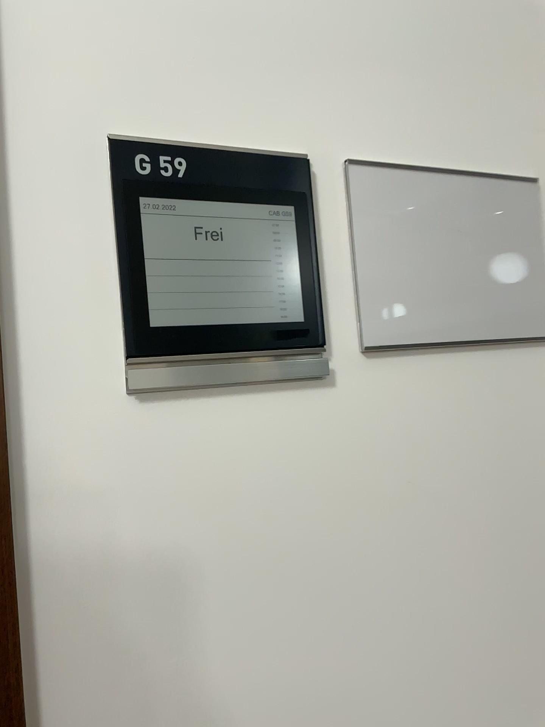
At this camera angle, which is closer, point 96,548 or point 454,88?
point 96,548

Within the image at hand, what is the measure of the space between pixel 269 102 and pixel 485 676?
69 cm

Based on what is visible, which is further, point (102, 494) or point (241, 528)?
point (241, 528)

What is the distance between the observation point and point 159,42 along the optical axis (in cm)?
60

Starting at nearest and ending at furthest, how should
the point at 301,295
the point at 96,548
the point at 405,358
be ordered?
the point at 96,548 → the point at 301,295 → the point at 405,358

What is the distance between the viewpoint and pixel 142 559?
54 centimetres

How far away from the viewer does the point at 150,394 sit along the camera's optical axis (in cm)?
56

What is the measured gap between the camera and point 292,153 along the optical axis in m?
0.65

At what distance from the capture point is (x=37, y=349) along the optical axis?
524 millimetres

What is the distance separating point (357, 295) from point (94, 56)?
36cm

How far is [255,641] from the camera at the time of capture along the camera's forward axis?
588 millimetres

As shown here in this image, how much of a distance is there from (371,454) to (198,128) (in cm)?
39

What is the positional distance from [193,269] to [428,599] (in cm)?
45

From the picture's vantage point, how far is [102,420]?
544mm

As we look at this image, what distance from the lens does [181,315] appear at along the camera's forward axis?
0.58 meters

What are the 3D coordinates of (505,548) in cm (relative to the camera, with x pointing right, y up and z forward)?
(29, -23, 74)

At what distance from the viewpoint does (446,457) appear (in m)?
0.71

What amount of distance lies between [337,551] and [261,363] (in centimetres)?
21

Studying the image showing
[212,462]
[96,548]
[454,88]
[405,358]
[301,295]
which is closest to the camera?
[96,548]

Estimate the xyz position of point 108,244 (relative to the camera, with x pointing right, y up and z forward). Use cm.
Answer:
(-15, 10, 55)

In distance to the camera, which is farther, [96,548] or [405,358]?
[405,358]

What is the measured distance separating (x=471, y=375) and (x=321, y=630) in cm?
34

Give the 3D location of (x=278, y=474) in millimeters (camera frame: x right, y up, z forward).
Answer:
(7, -120, 611)
